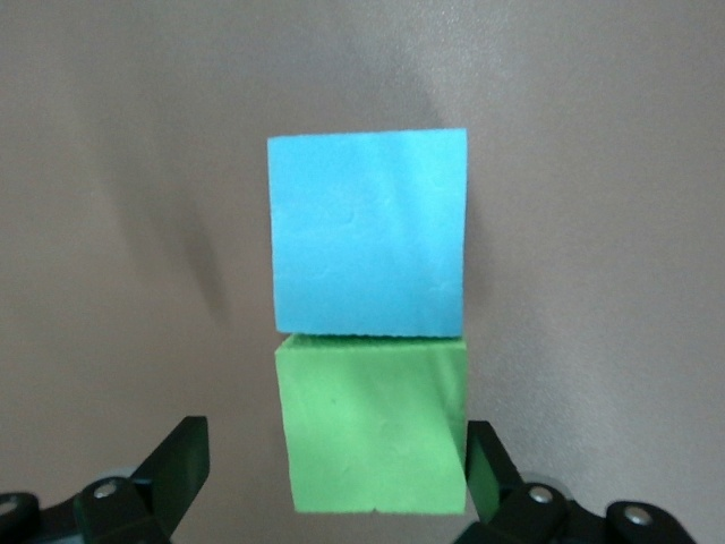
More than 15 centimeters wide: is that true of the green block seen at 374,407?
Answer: no
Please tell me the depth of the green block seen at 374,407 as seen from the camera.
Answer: about 14.1 centimeters
